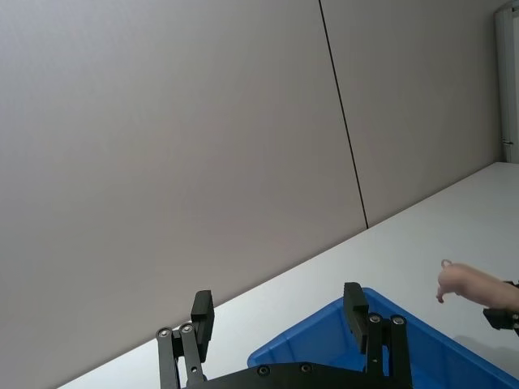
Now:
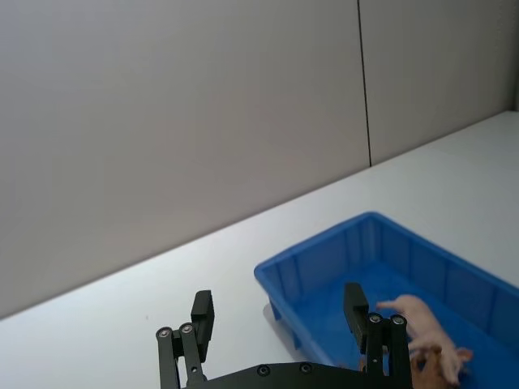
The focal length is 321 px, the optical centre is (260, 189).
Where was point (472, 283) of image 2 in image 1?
[470, 370]
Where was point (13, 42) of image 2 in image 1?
[20, 148]
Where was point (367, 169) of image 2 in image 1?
[364, 232]
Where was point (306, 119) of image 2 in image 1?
[298, 189]
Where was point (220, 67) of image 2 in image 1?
[211, 150]
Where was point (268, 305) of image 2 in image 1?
out of view
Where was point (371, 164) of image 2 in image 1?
[367, 226]
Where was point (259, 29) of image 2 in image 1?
[246, 113]
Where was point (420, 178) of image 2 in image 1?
[417, 239]
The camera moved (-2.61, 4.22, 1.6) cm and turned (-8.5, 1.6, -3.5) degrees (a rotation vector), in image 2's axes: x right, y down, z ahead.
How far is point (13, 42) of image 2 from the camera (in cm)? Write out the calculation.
Match in image 1: (20, 148)
Lens distortion: small
Without the rotation = (20, 148) rotated by (8.5, -1.6, 3.5) degrees = (2, 81)
Parallax in y = 81 - 42 = 39 px
Pixels from centre = 81 - 189 = -108 px
Depth = (focal length * move down - pixels from centre * move ahead) / parallax = (321 * 4.22 - (-108) * 1.6) / 39 = (1354.62 - (-172.8)) / 39 = 1527.42 / 39 = 39.2 cm
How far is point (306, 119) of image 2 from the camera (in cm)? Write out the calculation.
Match in image 1: (298, 189)
Lens distortion: small
Without the rotation = (298, 189) rotated by (8.5, -1.6, 3.5) degrees = (291, 143)
Parallax in y = 143 - 119 = 24 px
Pixels from centre = 143 - 189 = -46 px
Depth = (focal length * move down - pixels from centre * move ahead) / parallax = (321 * 4.22 - (-46) * 1.6) / 24 = (1354.62 - (-73.6)) / 24 = 1428.22 / 24 = 59.5 cm
